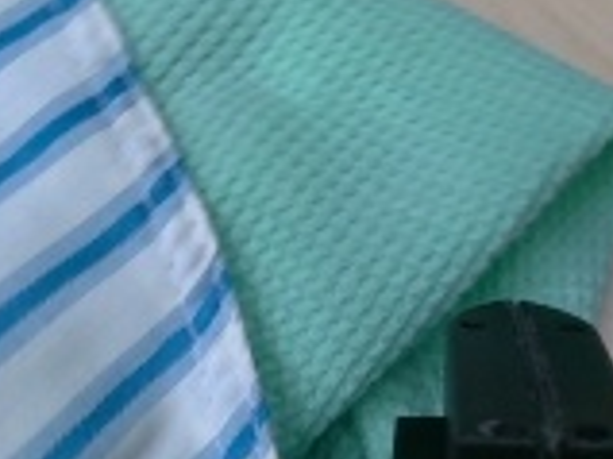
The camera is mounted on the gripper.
Question: I'd like to know the distance between the spot at (375, 102) and the spot at (102, 399). (Unit: m) Digits only.
Answer: 0.050

Question: Range to the spot at (472, 256)? (Unit: m) Digits only.
Answer: 0.097

Question: Could you tell me how far apart the spot at (472, 256) and the spot at (271, 364) really are? (Unit: m) Digits only.
Answer: 0.026

Question: Tell me the distance between the spot at (140, 71) and the spot at (426, 287). (Unit: m) Digits only.
Answer: 0.052

Question: Work out how far the spot at (102, 399) is from the camera's viewpoint. (Unit: m) Digits only.
Answer: 0.097

